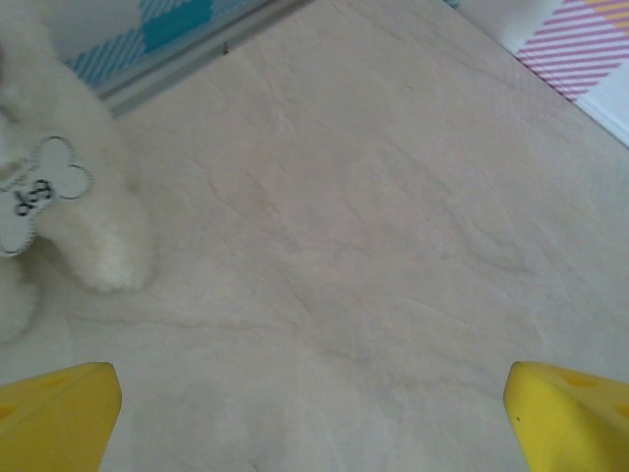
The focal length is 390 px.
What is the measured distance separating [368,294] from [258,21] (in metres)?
0.296

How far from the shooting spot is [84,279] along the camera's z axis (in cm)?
22.0

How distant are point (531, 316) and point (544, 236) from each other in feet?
0.271

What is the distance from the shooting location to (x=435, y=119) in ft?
1.220

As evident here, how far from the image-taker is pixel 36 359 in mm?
213

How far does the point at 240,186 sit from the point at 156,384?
5.71 inches

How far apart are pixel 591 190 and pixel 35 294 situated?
0.485 meters

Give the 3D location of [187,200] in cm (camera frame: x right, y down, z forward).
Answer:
(-8.6, -2.6, 27.3)

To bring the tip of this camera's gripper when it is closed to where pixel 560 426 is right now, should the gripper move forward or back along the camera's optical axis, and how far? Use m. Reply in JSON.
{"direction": "back", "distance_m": 0.018}

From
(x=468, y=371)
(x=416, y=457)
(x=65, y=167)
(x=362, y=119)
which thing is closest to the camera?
(x=65, y=167)

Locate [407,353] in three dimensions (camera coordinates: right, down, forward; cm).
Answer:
(7.0, 8.2, 27.2)

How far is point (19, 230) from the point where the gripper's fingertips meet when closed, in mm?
149

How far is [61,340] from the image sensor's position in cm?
22.0

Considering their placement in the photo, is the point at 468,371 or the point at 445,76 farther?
the point at 445,76

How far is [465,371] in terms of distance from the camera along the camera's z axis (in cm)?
27.8

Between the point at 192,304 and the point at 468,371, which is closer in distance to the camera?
the point at 192,304

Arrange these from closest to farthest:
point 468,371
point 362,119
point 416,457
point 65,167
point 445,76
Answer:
point 65,167 < point 416,457 < point 468,371 < point 362,119 < point 445,76

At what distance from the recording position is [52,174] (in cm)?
16.4

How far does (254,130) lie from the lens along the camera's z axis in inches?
12.25

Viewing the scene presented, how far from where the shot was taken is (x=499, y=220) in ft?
1.125

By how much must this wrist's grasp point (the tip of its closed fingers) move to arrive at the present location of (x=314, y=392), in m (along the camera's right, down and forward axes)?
(0.002, 0.064, 0.153)

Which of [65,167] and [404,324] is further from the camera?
[404,324]

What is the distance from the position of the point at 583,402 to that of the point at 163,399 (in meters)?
0.213

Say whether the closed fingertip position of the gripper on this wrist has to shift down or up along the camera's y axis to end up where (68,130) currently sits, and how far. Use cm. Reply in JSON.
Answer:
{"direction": "up", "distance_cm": 8.3}

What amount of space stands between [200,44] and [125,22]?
0.066 m

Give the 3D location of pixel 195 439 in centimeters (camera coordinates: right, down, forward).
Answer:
(-6.5, 11.5, 21.8)

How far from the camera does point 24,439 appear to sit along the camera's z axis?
64 mm
